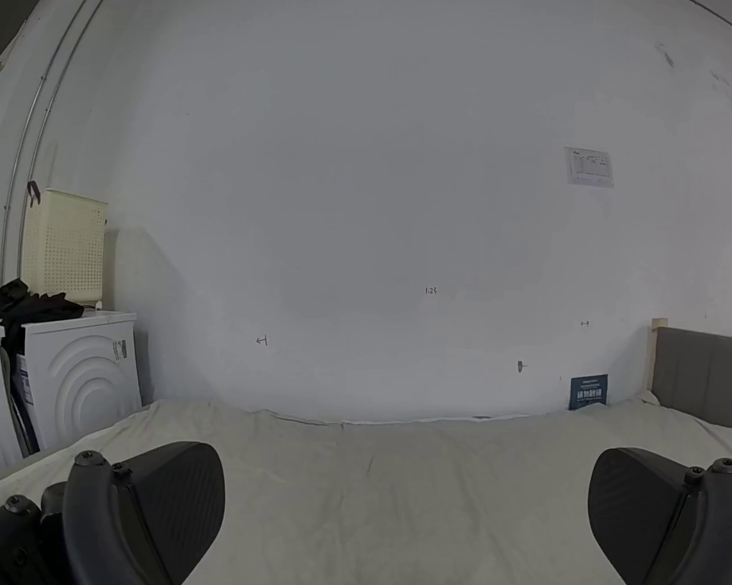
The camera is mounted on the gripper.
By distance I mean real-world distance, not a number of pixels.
spatial distance the spot at (x=369, y=188) to the spot at (x=429, y=381): 744 millimeters
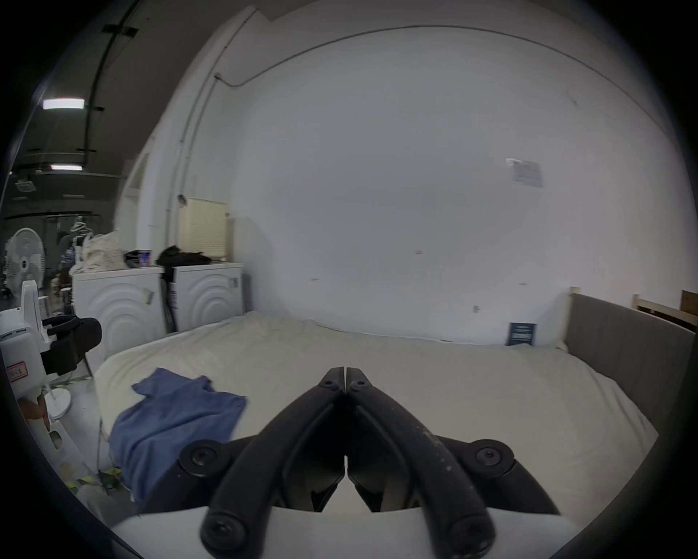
spatial distance the spot at (x=328, y=165) to the spot at (x=247, y=139): 1081 millimeters
